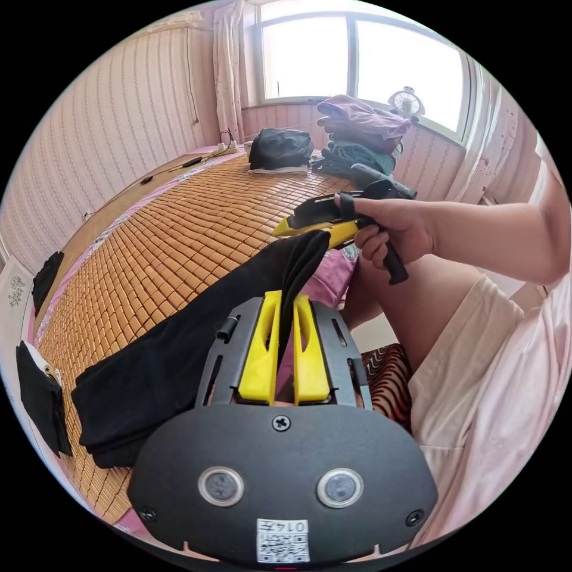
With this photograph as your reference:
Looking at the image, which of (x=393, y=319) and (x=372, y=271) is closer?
(x=393, y=319)

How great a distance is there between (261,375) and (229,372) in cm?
1.4

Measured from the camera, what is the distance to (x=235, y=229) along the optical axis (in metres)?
0.403

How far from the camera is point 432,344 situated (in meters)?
0.177

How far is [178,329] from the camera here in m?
0.249

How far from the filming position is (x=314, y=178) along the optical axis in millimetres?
578

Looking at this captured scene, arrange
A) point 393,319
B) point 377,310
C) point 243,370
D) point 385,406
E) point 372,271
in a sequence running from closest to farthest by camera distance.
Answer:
point 243,370
point 385,406
point 393,319
point 372,271
point 377,310

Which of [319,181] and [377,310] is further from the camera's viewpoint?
[319,181]

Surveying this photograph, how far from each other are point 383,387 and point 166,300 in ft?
1.405

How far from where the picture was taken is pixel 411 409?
0.542 ft

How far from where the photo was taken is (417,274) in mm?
231

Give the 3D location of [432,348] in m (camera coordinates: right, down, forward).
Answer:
(0.197, 0.077, 0.168)

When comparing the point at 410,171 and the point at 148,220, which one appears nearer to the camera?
the point at 148,220

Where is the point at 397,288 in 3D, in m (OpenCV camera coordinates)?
(0.198, -0.007, 0.264)

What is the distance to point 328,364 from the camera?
7.0 cm

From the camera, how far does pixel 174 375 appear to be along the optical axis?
0.208 meters

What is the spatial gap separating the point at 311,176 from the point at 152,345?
759 mm

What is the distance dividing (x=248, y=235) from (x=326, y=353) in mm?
372

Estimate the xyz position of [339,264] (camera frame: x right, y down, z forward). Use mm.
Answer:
(114, -61, 353)

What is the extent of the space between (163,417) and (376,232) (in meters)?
0.401

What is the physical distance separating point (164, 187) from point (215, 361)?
1.096 metres

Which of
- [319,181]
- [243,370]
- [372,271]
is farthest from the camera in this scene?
[319,181]

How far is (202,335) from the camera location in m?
0.247
